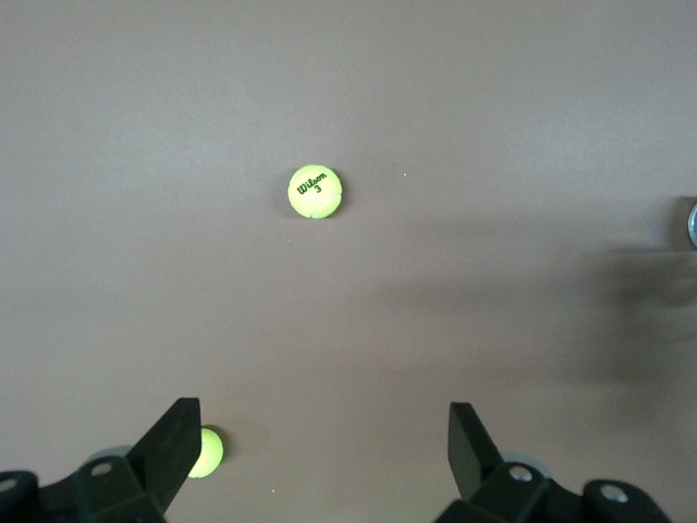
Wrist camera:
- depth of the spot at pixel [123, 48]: 22 inches
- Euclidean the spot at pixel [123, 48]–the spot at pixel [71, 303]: 14 inches
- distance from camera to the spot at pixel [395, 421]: 25 inches
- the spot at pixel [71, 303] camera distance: 24 inches
